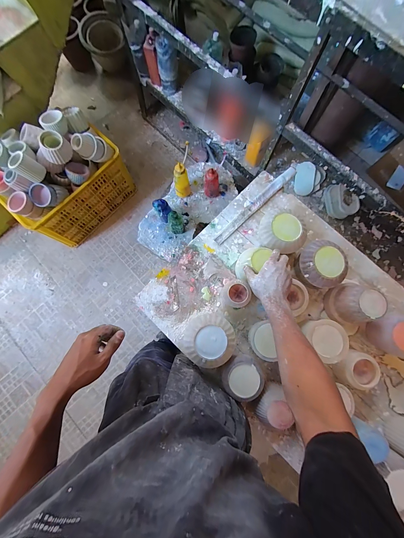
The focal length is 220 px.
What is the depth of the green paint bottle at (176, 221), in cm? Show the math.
Opposite edges: (175, 211), (176, 234)
Real size ≈ 10.5 cm
Size in the image = √((176 − 175)² + (234 − 211)²) = 23 px
Depth = focal length × real size / size in the image = 220 × 10.5 / 23 = 100.4 cm
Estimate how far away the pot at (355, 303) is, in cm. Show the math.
Opposite edges: (323, 302), (387, 302)
Real size ≈ 17.1 cm
Size in the image = 387 − 323 = 64 px
Depth = focal length × real size / size in the image = 220 × 17.1 / 64 = 58.8 cm
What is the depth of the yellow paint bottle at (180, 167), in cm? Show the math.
Opposite edges: (186, 141), (189, 196)
Real size ≈ 24.1 cm
Size in the image = √((189 − 186)² + (196 − 141)²) = 55 px
Depth = focal length × real size / size in the image = 220 × 24.1 / 55 = 96.4 cm
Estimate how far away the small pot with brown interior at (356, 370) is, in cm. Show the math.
Opposite edges: (344, 357), (373, 387)
Real size ≈ 11.2 cm
Size in the image = √((373 − 344)² + (387 − 357)²) = 42 px
Depth = focal length × real size / size in the image = 220 × 11.2 / 42 = 58.7 cm
